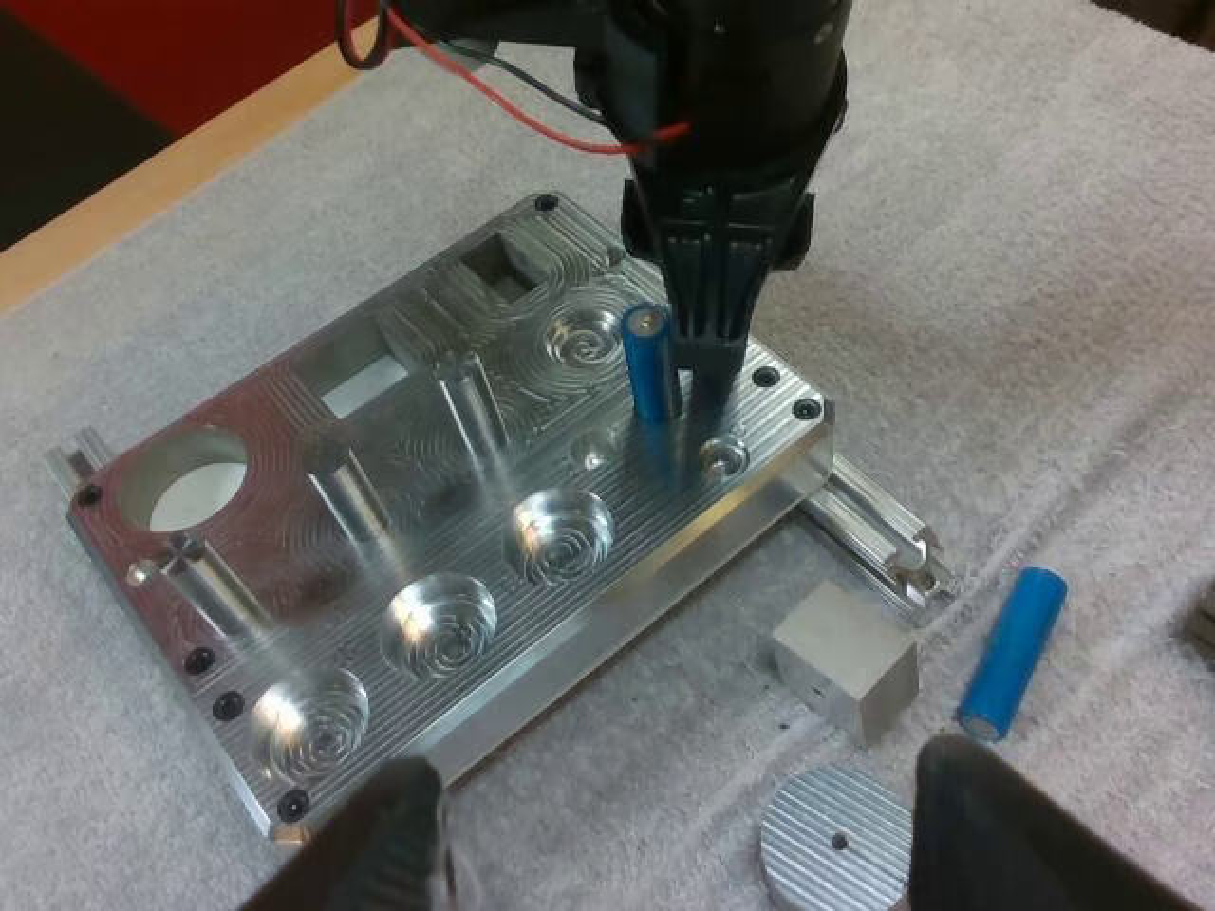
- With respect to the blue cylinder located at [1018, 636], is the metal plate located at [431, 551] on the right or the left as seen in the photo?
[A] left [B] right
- [A]
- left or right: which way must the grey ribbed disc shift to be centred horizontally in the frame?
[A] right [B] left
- [B]
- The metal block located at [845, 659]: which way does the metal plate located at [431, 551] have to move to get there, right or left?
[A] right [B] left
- [A]
